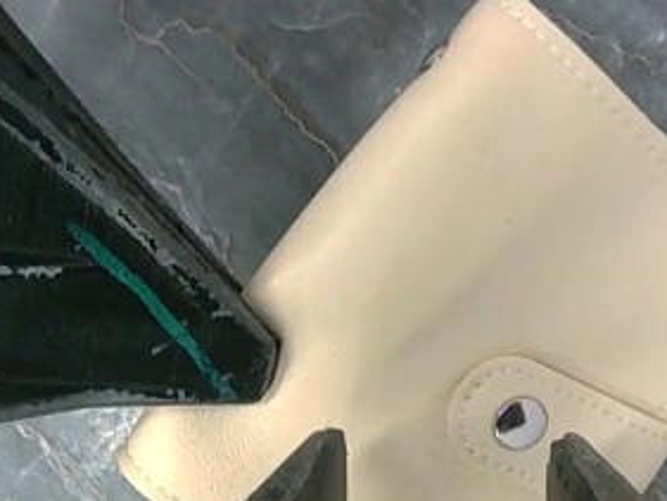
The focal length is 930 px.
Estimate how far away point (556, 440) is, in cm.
15.8
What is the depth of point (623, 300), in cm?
16.3
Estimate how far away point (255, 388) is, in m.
0.15
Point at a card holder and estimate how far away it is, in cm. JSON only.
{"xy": [506, 295], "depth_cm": 15.9}
